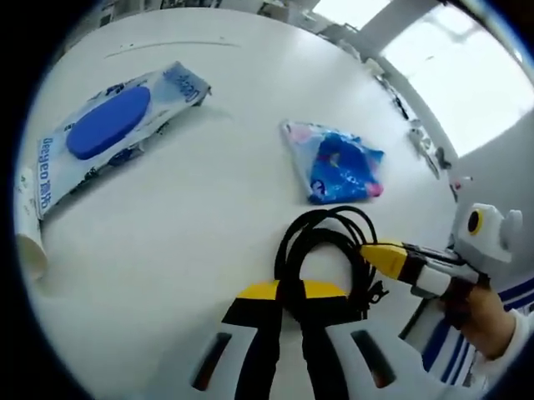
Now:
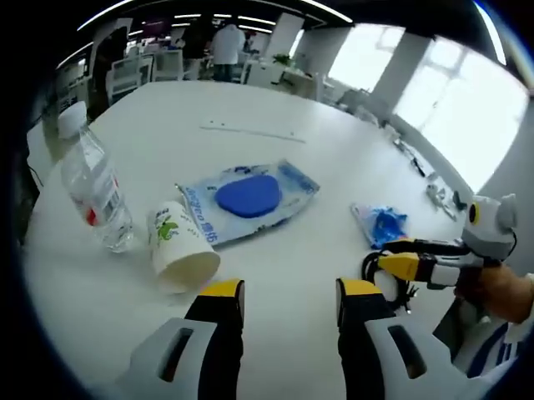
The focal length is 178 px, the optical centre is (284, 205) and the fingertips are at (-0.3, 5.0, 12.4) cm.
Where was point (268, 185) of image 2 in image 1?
[134, 100]
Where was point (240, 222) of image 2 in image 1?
[78, 166]
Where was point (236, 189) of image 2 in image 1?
[92, 118]
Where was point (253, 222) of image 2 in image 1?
[88, 164]
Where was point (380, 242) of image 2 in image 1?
[330, 190]
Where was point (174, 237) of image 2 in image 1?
out of view
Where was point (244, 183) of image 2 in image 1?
[106, 106]
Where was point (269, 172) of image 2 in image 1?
[148, 82]
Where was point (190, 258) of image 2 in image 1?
out of view
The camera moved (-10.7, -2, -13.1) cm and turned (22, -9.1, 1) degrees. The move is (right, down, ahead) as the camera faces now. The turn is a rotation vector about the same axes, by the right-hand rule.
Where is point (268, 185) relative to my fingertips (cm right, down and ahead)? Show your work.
Match in image 1: (134, 100)
Lens distortion: too large to triangulate
Estimated depth ≈ 29.0 cm
Right of the camera = (x - centre x) · depth / focal length = (268 - 284) · 29.0 / 178 = -2.6 cm
Down from the camera = (y - centre y) · depth / focal length = (185 - 205) · 29.0 / 178 = -3.3 cm
From the fingertips = (right, down, depth) - fingertips = (-2.6, -3.3, 29.0) - (-0.3, 5.0, 12.4) = (-2.3, -8.3, 16.6) cm
If I closed now, would that point be between the fingertips? no
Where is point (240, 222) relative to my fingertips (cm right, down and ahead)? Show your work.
Match in image 1: (78, 166)
Lens distortion: too large to triangulate
Estimated depth ≈ 23.2 cm
Right of the camera = (x - centre x) · depth / focal length = (240 - 284) · 23.2 / 178 = -5.7 cm
Down from the camera = (y - centre y) · depth / focal length = (222 - 205) · 23.2 / 178 = 2.2 cm
From the fingertips = (right, down, depth) - fingertips = (-5.7, 2.2, 23.2) - (-0.3, 5.0, 12.4) = (-5.4, -2.8, 10.8) cm
If I closed now, would that point be between the fingertips? no
